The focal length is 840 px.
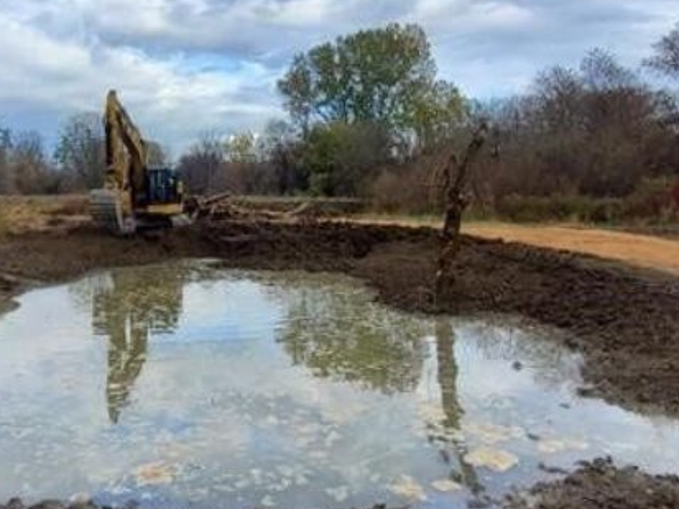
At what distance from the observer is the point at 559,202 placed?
27.3 meters

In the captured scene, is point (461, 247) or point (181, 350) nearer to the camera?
point (181, 350)

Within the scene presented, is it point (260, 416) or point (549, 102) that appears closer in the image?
point (260, 416)

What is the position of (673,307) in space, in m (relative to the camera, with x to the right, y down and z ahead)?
(4.19, 0.69, 11.44)

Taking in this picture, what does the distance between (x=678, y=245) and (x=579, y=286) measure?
6.33m

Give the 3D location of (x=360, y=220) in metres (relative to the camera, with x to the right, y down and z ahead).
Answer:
(0.58, -1.09, 27.69)

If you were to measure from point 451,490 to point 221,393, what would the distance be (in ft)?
9.52

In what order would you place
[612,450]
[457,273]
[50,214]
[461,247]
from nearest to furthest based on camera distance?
[612,450] → [457,273] → [461,247] → [50,214]

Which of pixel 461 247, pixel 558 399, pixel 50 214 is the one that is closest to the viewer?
pixel 558 399

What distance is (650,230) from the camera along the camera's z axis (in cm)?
2350

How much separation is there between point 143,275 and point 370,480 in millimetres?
11894

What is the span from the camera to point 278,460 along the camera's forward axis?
6.03 meters

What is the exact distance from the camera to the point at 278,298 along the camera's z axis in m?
14.4

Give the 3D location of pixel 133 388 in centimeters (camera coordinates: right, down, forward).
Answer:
(-201, 131, 794)

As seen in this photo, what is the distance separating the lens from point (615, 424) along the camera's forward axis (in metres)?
7.34

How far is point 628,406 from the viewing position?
786 cm

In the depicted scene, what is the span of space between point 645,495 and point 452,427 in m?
1.86

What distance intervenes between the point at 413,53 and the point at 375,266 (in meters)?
35.6

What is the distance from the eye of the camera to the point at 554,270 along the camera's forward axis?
1492cm

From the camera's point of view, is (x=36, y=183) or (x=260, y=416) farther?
(x=36, y=183)

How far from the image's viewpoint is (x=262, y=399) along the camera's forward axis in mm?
7660

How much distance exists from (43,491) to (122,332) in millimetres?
5688

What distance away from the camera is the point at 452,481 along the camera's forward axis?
5828 mm
